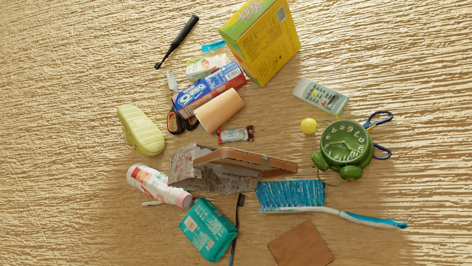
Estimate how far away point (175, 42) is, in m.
1.06
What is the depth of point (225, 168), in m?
0.68
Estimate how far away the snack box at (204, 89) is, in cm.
92.8
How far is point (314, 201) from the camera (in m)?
0.71
